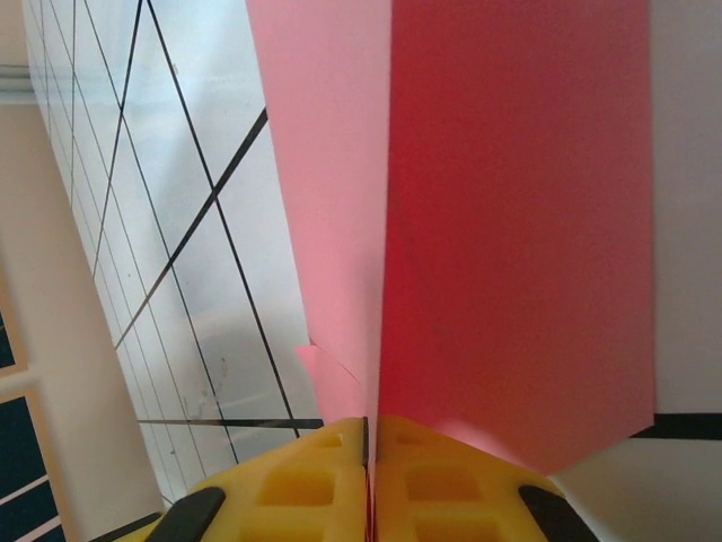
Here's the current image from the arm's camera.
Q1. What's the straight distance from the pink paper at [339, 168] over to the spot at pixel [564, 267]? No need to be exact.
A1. 0.06 m

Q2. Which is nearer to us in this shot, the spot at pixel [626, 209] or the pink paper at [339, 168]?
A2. The spot at pixel [626, 209]

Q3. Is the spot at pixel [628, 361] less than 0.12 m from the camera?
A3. Yep

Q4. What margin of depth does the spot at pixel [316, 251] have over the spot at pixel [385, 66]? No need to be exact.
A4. 0.04 m

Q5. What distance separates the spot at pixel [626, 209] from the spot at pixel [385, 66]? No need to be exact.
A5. 0.06 m

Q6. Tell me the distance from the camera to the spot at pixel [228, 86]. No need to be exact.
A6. 0.15 m

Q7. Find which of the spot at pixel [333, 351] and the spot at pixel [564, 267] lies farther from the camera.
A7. The spot at pixel [333, 351]

